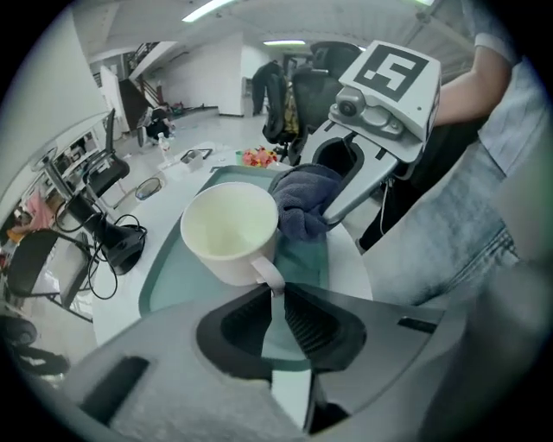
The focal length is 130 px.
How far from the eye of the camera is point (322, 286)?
159 mm

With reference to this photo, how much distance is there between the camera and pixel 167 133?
1.975 metres

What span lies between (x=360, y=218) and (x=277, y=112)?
4.488 feet

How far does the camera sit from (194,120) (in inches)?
115.75

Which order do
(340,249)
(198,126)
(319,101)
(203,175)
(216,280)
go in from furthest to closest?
(198,126), (319,101), (203,175), (340,249), (216,280)

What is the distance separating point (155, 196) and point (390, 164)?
40.5cm

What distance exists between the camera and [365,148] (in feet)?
0.329

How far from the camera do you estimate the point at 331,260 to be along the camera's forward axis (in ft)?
0.603

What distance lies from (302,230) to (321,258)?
0.098 m

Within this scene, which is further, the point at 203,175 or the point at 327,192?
the point at 203,175

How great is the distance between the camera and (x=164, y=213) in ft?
0.687

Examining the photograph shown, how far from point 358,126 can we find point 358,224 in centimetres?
134.2

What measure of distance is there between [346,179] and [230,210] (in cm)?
12.2

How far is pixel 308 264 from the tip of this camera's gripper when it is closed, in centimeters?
7.9

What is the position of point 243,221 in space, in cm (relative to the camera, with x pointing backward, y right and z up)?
(-14.0, -3.6, -0.1)

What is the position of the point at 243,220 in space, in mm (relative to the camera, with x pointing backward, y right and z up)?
(-140, -36, 0)

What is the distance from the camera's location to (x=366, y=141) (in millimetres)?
99

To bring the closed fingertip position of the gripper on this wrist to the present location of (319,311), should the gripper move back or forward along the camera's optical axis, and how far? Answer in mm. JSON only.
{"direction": "back", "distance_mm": 48}

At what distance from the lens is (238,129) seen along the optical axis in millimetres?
2561

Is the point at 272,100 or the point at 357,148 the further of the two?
the point at 272,100

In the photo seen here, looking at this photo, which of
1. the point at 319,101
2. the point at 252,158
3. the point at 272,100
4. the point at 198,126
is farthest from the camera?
the point at 198,126

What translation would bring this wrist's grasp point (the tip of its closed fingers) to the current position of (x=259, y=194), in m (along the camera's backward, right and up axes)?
(-0.018, -0.025, 0.079)

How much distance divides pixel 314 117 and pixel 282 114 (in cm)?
46.1

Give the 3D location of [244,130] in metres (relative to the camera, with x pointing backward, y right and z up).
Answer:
(-2.541, -0.720, 2.001)

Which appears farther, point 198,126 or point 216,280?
point 198,126

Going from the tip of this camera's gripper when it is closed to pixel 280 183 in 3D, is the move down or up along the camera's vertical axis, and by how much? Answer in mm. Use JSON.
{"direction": "up", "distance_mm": 89}

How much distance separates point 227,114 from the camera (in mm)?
3354
